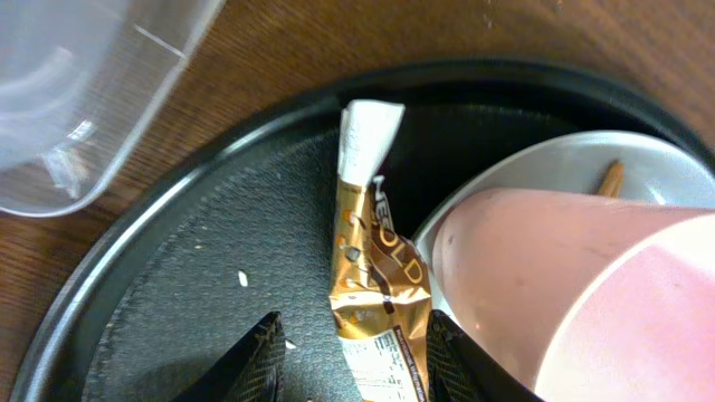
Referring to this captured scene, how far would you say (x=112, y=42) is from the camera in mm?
120

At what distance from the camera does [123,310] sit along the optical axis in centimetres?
14.0

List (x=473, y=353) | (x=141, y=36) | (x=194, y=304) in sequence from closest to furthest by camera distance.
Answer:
(x=473, y=353)
(x=141, y=36)
(x=194, y=304)

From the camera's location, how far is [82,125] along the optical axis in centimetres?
12.3

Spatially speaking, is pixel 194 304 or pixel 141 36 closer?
pixel 141 36

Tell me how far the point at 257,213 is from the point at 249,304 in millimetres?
39

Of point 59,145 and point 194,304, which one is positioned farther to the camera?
point 194,304

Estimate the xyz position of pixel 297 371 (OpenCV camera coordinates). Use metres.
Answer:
(-0.027, 0.076, 0.163)

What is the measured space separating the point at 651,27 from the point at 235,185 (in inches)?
7.81

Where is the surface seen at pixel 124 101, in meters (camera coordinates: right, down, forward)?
(-0.081, -0.035, 0.124)

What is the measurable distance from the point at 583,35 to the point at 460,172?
0.082 m

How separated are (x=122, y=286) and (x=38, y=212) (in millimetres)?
38

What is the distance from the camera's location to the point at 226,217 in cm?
14.0

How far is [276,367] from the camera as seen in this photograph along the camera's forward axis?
0.279 ft

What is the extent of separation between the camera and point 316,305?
156mm

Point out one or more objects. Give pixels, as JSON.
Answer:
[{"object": "gold wrapper", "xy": [374, 274]}]

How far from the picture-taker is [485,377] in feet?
0.199

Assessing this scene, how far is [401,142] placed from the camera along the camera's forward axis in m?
0.147
